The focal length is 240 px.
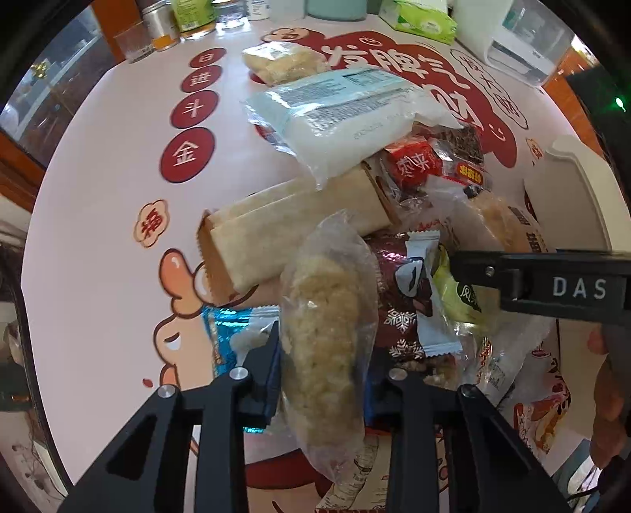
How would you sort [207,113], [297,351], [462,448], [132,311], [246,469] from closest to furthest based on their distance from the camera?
[462,448]
[297,351]
[246,469]
[132,311]
[207,113]

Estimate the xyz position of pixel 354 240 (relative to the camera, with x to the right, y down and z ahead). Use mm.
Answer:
(18, -12, 109)

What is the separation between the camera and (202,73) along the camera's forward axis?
20.4 centimetres

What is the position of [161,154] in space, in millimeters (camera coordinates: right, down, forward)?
(-140, -103, 172)

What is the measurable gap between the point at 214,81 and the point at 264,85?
0.067 m

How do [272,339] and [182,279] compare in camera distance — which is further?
[182,279]

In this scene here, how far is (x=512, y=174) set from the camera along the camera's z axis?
0.185 meters

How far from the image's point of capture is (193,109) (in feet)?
0.612

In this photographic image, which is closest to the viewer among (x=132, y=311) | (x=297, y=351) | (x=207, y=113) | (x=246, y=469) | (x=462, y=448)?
(x=462, y=448)

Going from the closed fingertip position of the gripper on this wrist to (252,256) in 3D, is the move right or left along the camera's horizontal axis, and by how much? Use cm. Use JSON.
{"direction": "left", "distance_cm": 3.6}

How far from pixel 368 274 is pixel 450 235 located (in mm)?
78

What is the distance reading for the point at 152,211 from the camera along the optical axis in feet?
0.522

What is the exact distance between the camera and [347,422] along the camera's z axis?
85 millimetres

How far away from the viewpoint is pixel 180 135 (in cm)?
17.8

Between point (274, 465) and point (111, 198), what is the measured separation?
260mm

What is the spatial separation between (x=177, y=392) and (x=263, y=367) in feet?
0.113

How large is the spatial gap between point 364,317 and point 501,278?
2.84 inches

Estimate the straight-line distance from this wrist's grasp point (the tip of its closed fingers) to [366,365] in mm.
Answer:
47

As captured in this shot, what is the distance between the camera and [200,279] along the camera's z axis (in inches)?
5.86

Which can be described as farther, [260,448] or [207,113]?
[207,113]

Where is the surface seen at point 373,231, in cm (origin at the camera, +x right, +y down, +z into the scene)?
(3.8, -2.3, 14.9)

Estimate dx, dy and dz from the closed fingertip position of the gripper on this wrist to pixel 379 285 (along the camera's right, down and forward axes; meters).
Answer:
(0.036, -0.025, 0.000)

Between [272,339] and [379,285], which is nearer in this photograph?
[272,339]

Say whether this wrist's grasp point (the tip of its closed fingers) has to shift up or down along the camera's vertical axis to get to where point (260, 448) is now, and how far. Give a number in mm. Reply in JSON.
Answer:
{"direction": "down", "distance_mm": 84}

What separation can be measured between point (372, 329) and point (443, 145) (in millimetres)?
165

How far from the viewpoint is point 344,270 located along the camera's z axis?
0.099m

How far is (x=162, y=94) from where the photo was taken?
0.643 feet
